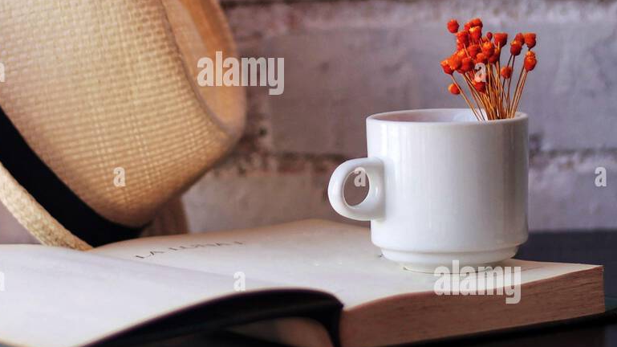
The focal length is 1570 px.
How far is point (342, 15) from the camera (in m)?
0.962
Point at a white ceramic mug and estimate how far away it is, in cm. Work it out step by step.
Location: (440, 188)
Endpoints: (330, 184), (525, 192)
Size in pixels = sqrt((525 - 330)^2 + (192 - 184)^2) = 195 px
True size: about 8.7 cm
Distance from the camera = focal length * true size / size in pixels = 1570 * 8.7 / 195 = 70.0 cm
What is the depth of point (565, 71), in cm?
96.2
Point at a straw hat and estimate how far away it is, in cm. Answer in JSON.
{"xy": [51, 35], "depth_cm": 77.3}
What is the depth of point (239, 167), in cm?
96.8
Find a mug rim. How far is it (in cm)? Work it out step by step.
Location: (442, 123)
Endpoints: (369, 116), (525, 119)
Size in pixels = sqrt((525 - 369)^2 + (119 - 116)^2) = 156 px
True size: about 7.3 cm
Distance from the camera = focal length * true size / size in pixels = 1570 * 7.3 / 156 = 73.5 cm
